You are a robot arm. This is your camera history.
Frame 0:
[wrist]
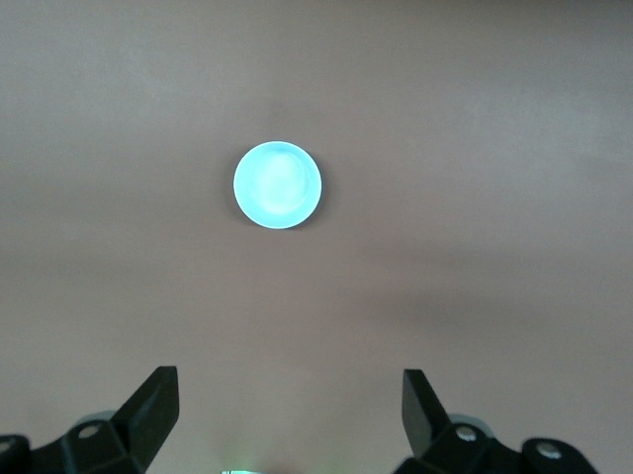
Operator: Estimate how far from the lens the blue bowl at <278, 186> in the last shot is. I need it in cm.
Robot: 56.5
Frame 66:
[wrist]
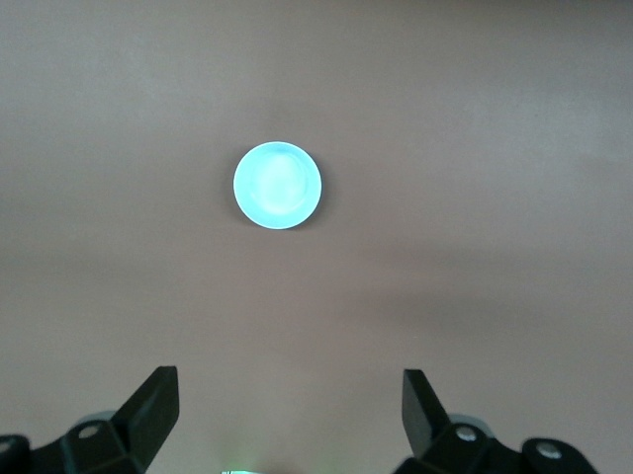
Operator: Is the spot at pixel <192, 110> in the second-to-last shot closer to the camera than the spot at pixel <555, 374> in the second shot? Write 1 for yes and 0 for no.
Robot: 1
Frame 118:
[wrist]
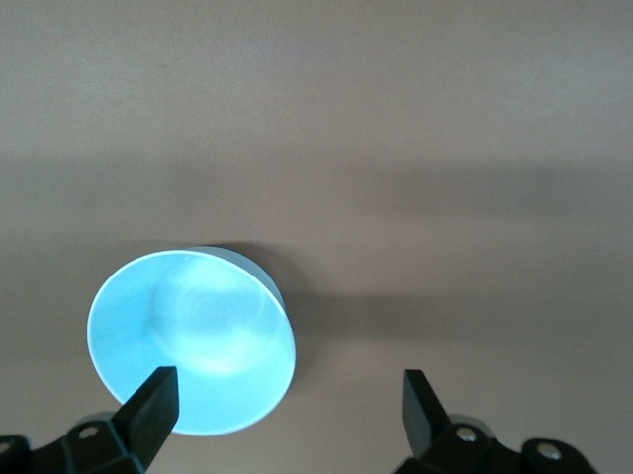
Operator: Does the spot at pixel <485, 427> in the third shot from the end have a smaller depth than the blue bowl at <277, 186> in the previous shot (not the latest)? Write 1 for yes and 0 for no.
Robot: 0
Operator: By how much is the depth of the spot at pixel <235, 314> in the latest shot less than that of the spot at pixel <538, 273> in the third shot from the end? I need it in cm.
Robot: 35.7
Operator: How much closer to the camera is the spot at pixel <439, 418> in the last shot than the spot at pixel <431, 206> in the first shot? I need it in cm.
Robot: 47.2
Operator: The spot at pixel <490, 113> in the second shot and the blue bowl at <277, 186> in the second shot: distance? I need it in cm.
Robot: 32.9
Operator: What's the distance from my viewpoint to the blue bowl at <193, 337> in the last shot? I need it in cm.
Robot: 26.2
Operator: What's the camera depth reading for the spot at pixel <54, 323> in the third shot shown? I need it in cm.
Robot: 26.9
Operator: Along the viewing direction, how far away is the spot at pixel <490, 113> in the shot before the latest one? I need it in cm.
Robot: 55.6
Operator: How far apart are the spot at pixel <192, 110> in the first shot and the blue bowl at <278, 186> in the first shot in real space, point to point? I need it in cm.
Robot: 16.2
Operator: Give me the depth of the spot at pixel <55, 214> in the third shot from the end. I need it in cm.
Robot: 57.1
